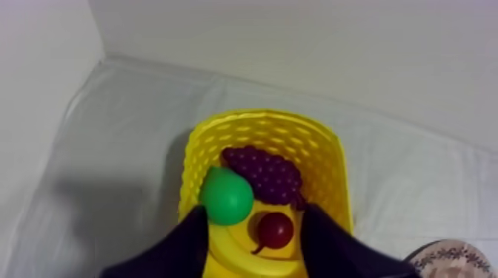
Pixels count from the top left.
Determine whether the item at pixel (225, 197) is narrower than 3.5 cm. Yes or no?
No.
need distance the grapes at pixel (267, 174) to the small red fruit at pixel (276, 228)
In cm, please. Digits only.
7.6
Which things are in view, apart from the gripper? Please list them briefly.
Basket, grapes, green round object, small red fruit, curved yellow object, patterned round item.
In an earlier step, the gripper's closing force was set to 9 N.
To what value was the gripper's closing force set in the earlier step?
The gripper's closing force was set to 9 N.
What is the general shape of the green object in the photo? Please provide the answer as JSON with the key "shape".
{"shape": "round"}
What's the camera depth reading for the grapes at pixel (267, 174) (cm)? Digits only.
39.3
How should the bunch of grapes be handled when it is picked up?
Grip gently around the bunch.
